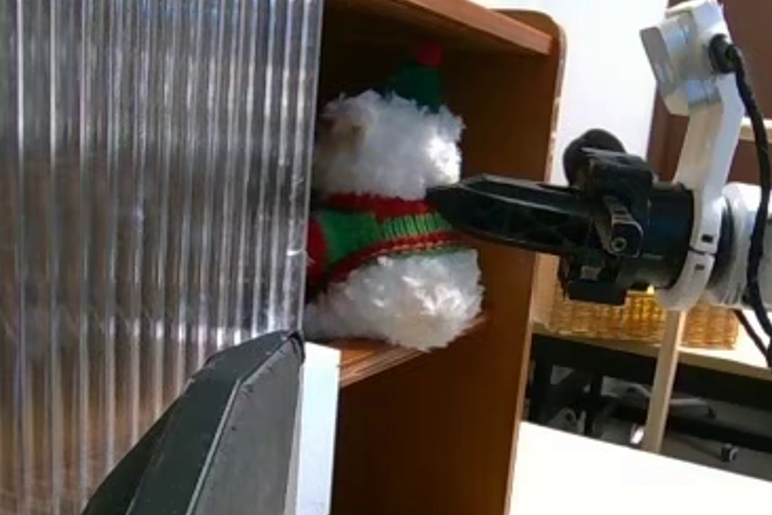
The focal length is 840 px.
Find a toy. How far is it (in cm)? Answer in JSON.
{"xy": [393, 275], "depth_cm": 40.0}
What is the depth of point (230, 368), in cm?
9.2
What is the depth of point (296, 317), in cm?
29.0
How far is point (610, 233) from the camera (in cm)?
39.6
